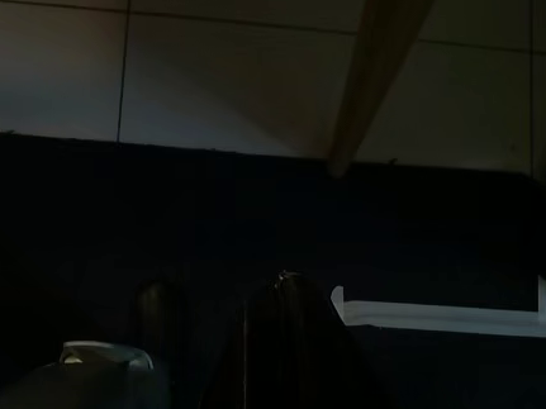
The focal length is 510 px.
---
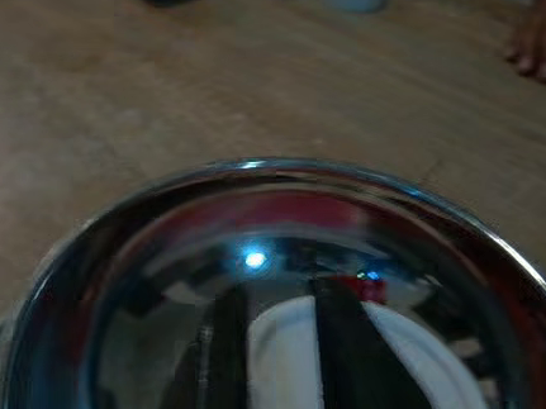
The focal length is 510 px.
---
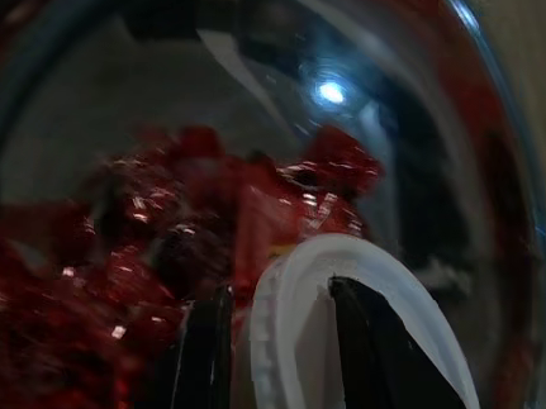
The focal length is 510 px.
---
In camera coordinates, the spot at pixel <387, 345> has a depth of 8.5cm.
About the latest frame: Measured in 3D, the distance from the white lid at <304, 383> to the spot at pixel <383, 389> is 2.1cm.
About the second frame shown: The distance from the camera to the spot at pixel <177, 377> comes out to 7.6cm.
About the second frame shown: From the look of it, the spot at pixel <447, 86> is 49.0cm from the camera.
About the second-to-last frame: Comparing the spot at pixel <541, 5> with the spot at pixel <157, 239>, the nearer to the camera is the spot at pixel <157, 239>.
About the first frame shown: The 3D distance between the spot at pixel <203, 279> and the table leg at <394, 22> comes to 40.0cm.
